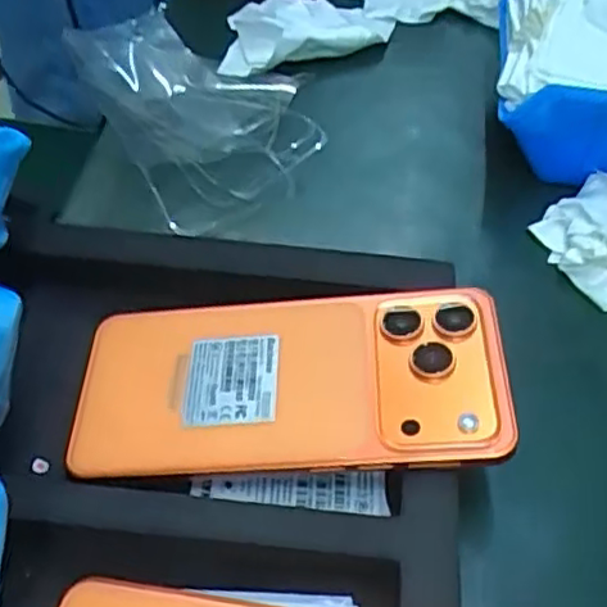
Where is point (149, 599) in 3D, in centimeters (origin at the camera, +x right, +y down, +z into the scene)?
(-5.0, 9.6, 24.9)

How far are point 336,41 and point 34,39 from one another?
1.498 ft

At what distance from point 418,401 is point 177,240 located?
13.2cm

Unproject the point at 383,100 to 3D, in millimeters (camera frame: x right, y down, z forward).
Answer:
(45, -115, 430)

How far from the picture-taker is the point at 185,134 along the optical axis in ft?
1.407

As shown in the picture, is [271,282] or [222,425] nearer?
[222,425]

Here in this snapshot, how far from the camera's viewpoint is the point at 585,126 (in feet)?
1.200

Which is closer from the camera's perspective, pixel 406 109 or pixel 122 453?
pixel 122 453

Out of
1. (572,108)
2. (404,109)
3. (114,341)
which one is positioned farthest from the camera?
(404,109)

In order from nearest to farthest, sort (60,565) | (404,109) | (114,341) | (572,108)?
(60,565) < (114,341) < (572,108) < (404,109)

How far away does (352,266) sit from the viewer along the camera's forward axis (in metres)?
0.332

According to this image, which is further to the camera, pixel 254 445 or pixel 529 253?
pixel 529 253

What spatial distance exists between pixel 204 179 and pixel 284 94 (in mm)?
64

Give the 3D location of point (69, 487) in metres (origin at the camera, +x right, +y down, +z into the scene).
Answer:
(-0.083, 0.065, 0.272)

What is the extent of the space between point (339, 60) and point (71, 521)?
0.320 m

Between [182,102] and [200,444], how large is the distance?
0.780 ft

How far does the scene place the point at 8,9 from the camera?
79.2cm

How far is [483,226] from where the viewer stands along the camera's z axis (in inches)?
15.90

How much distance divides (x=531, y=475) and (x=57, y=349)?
0.206 m

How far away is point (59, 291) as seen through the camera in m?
0.333

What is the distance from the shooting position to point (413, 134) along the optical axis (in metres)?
0.430

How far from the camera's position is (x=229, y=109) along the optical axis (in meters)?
0.439

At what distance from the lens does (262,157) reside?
16.19 inches
